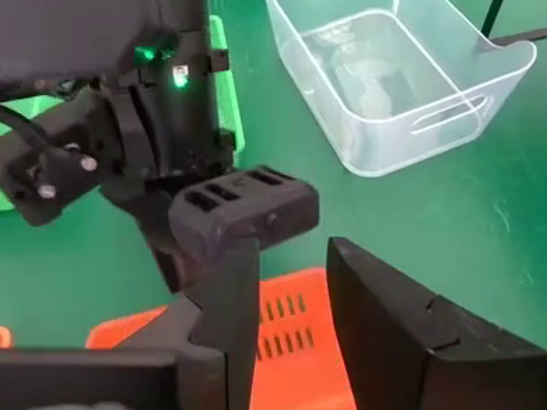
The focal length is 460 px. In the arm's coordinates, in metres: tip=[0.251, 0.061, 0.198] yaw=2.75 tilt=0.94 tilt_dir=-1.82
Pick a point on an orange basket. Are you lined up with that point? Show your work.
Orange basket: pixel (300, 379)
Going straight down, the gripper lands at: (329, 379)
Offset right in the image ≈ -0.017 m
Offset up in the image ≈ 0.000 m
Image right, in the arm's axes = (cos(yaw), sin(yaw)) = (cos(2.75), sin(2.75)) = (-0.924, 0.382)
Image up, in the arm's axes = (-sin(yaw), cos(yaw)) = (-0.382, -0.924)
Move = offset right * image right + offset up * image up = -0.017 * (-0.924, 0.382) + 0.000 * (-0.382, -0.924) = (0.016, -0.006) m
Target = tip + move = (0.251, 0.061) + (0.016, -0.006) = (0.267, 0.055) m
Distance to move = sqrt(0.016^2 + (-0.006)^2) = 0.017 m
Lined up (within 0.02 m)? 0.017 < 0.02, so yes
